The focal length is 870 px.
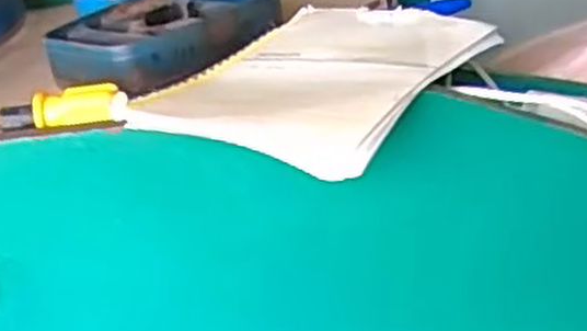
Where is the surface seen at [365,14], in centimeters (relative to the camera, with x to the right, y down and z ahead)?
(4.7, -9.8, 57.1)

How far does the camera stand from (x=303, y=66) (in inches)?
19.52

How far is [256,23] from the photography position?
580mm

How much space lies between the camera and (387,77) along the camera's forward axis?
458 mm

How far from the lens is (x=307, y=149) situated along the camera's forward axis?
40.5 centimetres

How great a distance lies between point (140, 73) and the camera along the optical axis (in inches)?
21.02

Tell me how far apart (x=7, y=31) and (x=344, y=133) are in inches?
15.86

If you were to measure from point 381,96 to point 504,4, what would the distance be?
0.206m

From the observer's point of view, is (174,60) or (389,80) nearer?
(389,80)

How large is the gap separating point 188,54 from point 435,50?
0.513 ft

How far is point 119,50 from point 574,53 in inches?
13.81

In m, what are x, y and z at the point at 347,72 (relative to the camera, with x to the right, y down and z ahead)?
(0.029, -0.050, 0.475)

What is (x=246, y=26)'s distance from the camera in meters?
0.573

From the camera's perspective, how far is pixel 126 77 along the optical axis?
0.534 meters

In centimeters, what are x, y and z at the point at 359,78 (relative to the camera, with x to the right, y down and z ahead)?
(3.5, -4.6, 46.5)

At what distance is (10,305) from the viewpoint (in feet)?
1.727

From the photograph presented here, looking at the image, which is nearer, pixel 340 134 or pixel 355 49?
pixel 340 134

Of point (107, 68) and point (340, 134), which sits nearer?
point (340, 134)

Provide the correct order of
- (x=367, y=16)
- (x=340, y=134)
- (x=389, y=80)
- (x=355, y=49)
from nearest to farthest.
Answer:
(x=340, y=134)
(x=389, y=80)
(x=355, y=49)
(x=367, y=16)

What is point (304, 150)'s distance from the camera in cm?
40.5

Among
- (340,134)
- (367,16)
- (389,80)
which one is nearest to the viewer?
(340,134)

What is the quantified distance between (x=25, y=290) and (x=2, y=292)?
0.54 inches

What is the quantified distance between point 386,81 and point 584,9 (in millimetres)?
223
